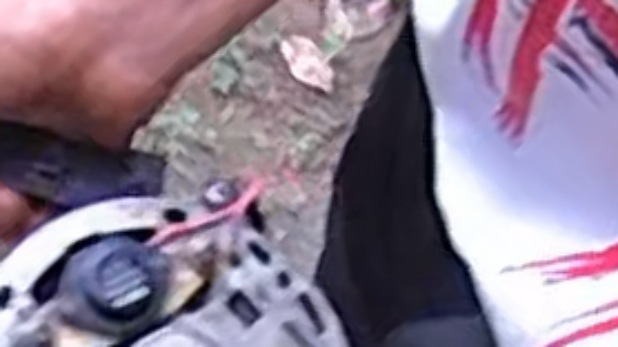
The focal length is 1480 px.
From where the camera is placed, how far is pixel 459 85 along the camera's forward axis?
454 millimetres

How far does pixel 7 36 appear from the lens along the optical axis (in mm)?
495

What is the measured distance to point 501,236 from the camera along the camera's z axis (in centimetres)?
39.7

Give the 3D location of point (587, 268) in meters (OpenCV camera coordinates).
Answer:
(0.063, 0.022, 0.346)

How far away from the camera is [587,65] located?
31.3 centimetres

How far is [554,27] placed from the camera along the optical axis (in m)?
0.317

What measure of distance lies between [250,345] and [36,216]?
9.8 centimetres

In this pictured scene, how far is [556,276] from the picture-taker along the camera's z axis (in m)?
0.355

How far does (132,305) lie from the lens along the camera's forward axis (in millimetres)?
483

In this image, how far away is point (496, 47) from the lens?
0.351m

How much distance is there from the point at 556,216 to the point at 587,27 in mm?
83

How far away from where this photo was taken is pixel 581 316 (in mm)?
335

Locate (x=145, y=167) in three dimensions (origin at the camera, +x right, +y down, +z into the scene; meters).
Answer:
(-0.061, -0.002, 0.552)

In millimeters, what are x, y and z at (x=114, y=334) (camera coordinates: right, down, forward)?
(-63, 53, 480)

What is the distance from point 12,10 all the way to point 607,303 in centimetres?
24.9
